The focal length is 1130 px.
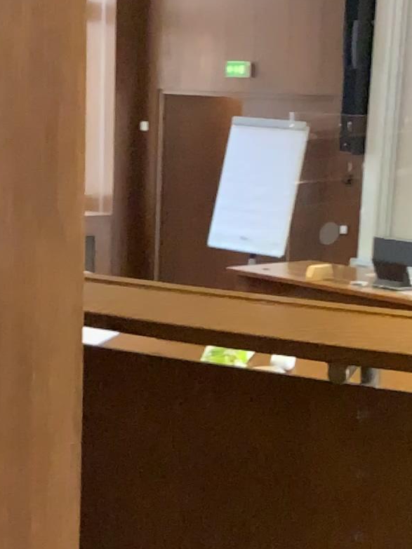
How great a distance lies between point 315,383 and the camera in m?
1.37

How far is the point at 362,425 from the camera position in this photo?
138 centimetres

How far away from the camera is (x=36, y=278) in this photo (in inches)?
22.4

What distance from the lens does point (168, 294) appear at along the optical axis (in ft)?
4.52

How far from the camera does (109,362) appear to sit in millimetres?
1496

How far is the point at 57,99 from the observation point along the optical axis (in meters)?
0.56

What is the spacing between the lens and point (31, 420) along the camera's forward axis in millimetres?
577

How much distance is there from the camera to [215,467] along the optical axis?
148 centimetres
